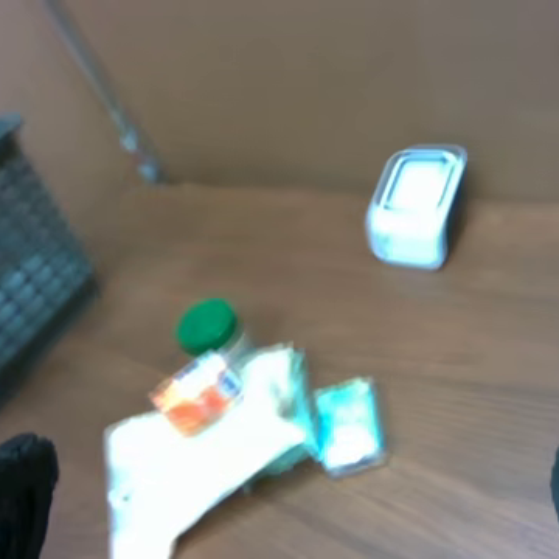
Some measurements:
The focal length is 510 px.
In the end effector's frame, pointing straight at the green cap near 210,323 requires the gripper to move down.
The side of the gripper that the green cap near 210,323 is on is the left.
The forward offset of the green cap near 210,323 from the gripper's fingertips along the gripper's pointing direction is 381 mm.
